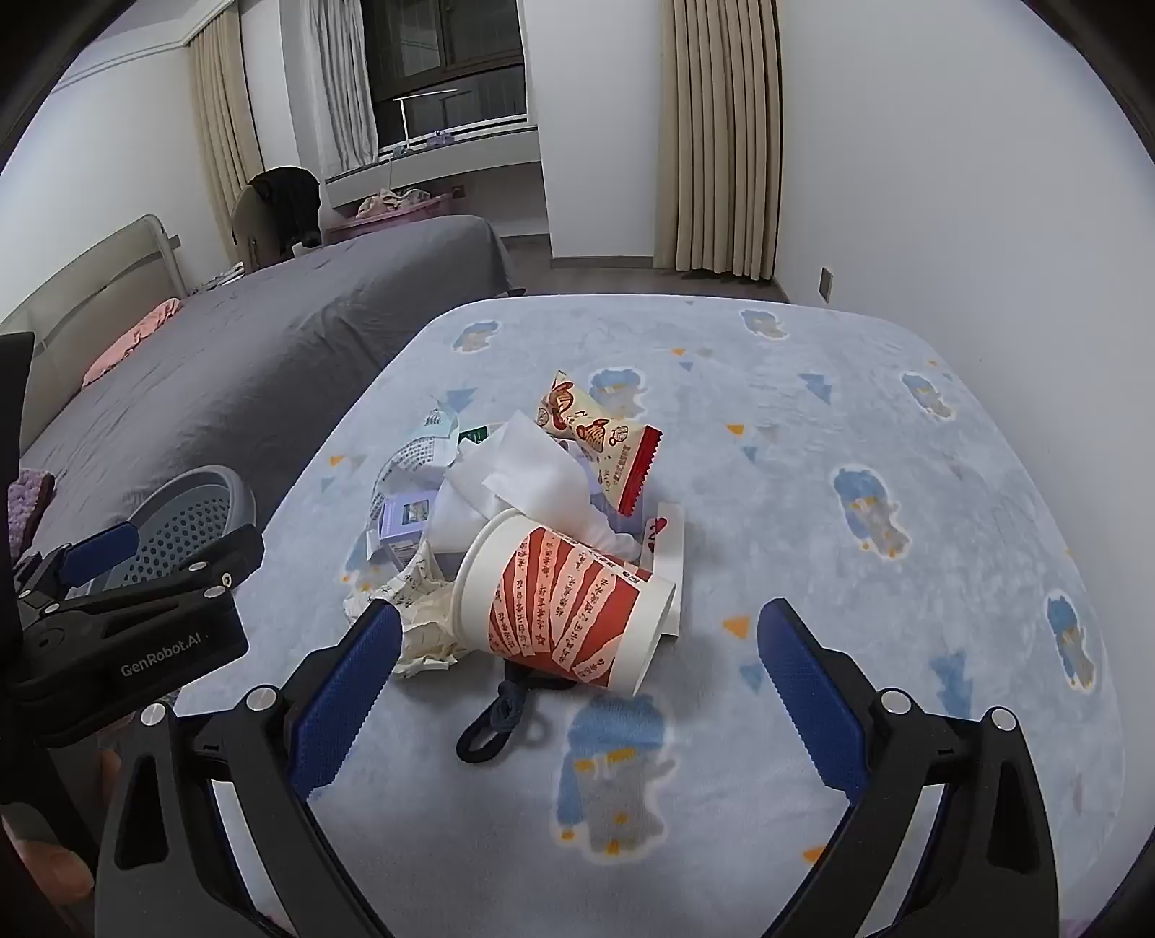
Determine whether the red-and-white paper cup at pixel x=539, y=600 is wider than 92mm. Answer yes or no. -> no
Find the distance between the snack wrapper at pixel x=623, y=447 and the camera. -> Roughly 213mm from the viewpoint.
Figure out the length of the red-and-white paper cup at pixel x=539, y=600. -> I make the red-and-white paper cup at pixel x=539, y=600 about 83mm.
